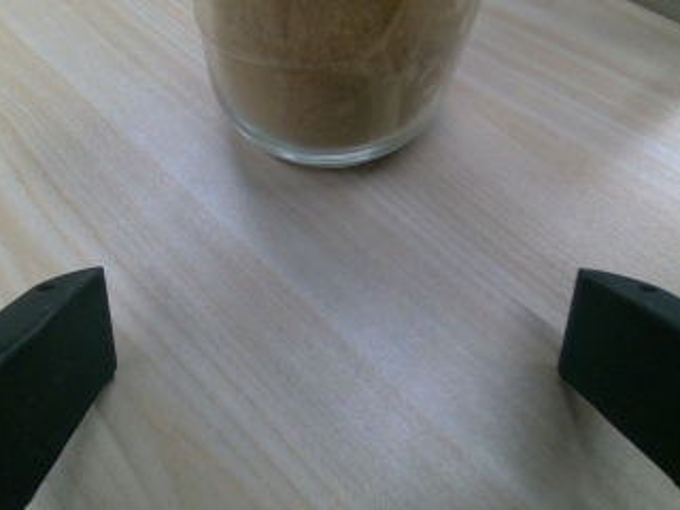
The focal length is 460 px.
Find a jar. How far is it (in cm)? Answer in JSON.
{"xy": [330, 69], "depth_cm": 6.3}
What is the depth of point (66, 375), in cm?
5.3
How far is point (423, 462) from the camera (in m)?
0.067
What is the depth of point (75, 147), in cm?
9.4
